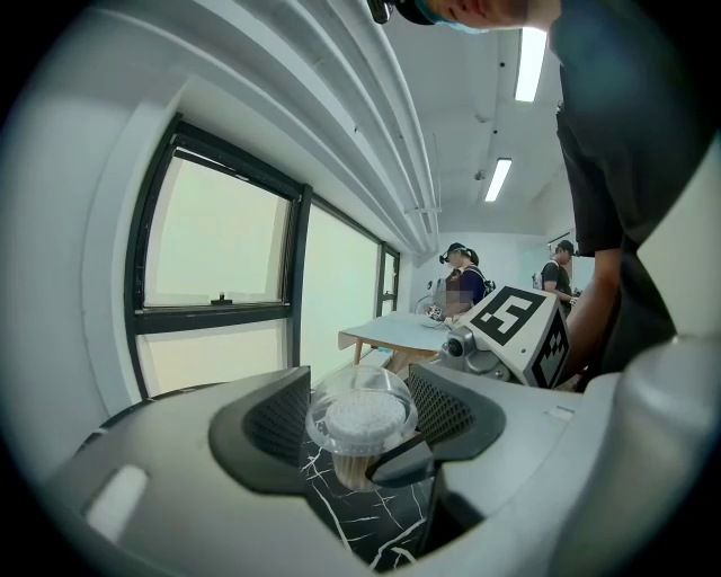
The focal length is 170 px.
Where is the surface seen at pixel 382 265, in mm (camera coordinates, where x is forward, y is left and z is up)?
(2798, -360, 324)

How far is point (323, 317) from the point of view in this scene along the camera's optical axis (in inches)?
61.64

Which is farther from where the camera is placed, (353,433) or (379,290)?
(379,290)

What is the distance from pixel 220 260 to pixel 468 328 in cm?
106.3

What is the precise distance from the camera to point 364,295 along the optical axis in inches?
92.86

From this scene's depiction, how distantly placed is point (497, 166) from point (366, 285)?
2.721 metres

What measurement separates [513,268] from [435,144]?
3484 mm

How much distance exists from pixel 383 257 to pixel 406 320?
128.0cm

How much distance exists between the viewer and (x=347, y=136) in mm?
909

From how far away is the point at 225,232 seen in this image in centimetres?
75.9

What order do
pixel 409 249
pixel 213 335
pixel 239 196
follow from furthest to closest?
1. pixel 409 249
2. pixel 239 196
3. pixel 213 335

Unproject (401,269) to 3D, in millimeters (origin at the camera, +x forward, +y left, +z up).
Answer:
(3729, -911, 334)

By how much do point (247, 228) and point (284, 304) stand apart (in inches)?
21.16

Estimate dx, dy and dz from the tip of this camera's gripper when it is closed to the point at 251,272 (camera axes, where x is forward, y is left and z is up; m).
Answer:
(0.821, 0.671, 0.130)

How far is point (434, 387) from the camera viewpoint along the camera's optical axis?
0.223ft

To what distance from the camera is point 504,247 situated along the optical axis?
3.563 metres

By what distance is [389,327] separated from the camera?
5.002 ft

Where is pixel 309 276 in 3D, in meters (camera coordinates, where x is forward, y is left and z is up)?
(1.361, 0.423, 0.067)

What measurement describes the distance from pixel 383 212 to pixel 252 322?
1722mm

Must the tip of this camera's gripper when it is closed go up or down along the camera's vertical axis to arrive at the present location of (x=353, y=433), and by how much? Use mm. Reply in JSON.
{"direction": "down", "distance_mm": 36}

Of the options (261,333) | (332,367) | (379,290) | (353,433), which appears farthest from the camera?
(379,290)

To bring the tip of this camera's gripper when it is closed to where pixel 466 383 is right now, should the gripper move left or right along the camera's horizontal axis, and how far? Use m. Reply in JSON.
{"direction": "right", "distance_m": 0.035}

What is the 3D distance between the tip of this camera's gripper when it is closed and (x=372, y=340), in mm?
1110

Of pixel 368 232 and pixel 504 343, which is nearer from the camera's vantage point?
pixel 504 343

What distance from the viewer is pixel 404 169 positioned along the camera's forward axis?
1.250m

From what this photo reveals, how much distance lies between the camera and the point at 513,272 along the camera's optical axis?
344.8 centimetres

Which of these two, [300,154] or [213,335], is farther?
[300,154]
